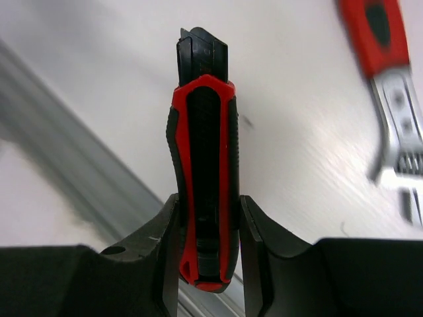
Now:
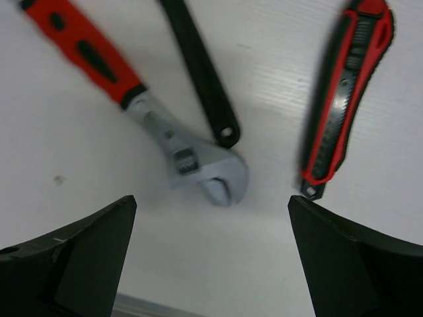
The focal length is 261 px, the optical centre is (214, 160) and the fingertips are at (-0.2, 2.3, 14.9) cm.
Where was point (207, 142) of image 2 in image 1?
out of view
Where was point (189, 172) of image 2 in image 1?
[407, 174]
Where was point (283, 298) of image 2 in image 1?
out of view
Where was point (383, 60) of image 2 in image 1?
out of view
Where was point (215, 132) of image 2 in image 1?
out of view
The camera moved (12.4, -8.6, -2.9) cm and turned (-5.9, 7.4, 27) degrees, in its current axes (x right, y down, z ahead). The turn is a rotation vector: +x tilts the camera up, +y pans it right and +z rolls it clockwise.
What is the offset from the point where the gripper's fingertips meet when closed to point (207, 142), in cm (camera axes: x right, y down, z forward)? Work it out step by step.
Same point in image 1: out of view, so can't triangulate
Estimated depth ≈ 21.8 cm
Right of the camera = (x - centre x) · depth / focal length = (207 - 214) · 21.8 / 261 = -0.6 cm
Down from the camera = (y - centre y) · depth / focal length = (142 - 160) · 21.8 / 261 = -1.5 cm
From the fingertips = (right, down, depth) - fingertips = (-0.6, -1.5, 21.8) - (-0.2, 2.3, 14.9) = (-0.4, -3.8, 6.9) cm
Would closing now pinch that exact spot? no
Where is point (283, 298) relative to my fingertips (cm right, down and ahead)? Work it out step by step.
Same point in image 1: out of view, so can't triangulate
Estimated depth ≈ 26.7 cm
Right of the camera ≈ 7.2 cm
Down from the camera ≈ 14.4 cm
From the fingertips = (right, down, depth) - fingertips = (7.2, 14.4, 26.7) - (-0.2, 2.3, 14.9) = (7.4, 12.1, 11.8) cm
Would closing now pinch that exact spot? no
